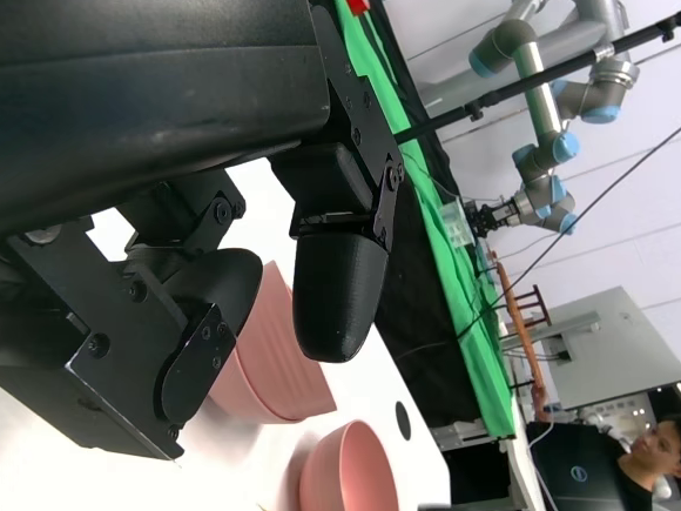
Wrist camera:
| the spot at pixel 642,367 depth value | 1.5 metres |
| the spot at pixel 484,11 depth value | 1.9 metres |
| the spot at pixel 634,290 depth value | 2.1 metres |
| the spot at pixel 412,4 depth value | 1.9 metres |
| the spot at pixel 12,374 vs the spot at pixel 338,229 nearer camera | the spot at pixel 12,374 |
